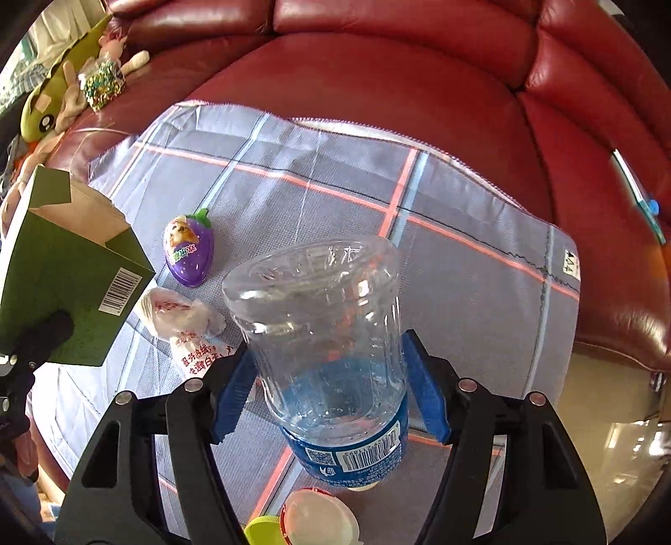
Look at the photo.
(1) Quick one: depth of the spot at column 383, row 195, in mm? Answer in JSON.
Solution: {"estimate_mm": 213}
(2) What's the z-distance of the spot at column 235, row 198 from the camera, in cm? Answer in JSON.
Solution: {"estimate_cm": 21.9}
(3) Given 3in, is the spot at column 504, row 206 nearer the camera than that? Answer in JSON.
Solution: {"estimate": false}
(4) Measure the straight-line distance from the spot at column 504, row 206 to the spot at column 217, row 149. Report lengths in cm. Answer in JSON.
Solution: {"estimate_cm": 30.2}
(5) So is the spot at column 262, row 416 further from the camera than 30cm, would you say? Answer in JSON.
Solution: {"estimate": false}
